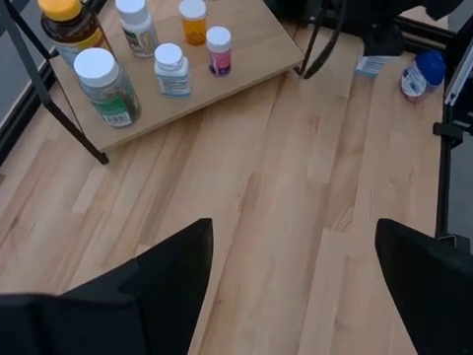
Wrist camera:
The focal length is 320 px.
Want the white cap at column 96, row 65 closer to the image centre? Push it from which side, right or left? Left.
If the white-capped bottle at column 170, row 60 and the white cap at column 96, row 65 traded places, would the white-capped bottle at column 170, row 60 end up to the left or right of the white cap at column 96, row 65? Left.
